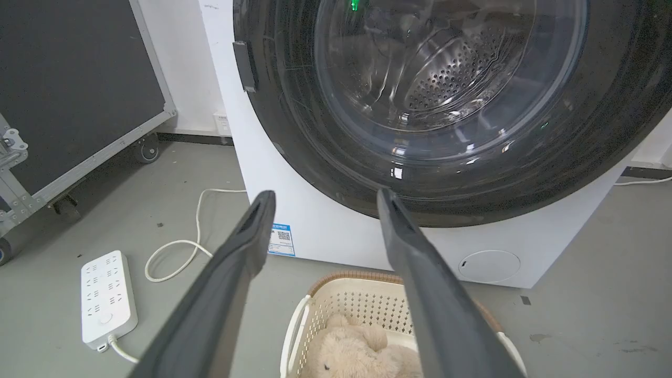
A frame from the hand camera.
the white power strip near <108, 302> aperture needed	11.0 cm
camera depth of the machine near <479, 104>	36.3 cm
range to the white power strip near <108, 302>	53.1 cm
